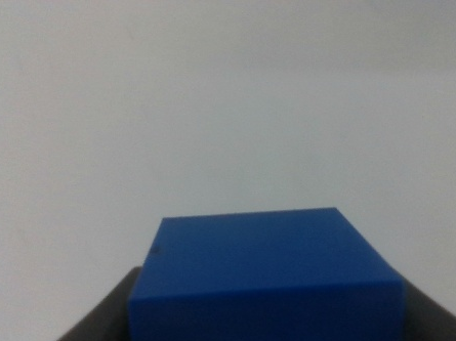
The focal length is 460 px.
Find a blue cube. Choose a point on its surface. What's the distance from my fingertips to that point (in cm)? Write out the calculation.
Where the fingertips would meet: pixel (265, 305), depth ≈ 11.9 cm
Blue cube: pixel (266, 291), depth ≈ 9.9 cm
Ahead = object depth − fingertip depth = 9.9 − 11.9 = -2.0 cm
Right of the fingertips ≈ 0.0 cm
Down from the fingertips ≈ -0.8 cm
Distance = √(ahead² + right² + down²) = √((-2.0)² + 0.0² + (-0.8)²) = 2.2 cm
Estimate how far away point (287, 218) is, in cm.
16.3
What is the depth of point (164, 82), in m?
0.213
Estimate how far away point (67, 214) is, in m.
0.218
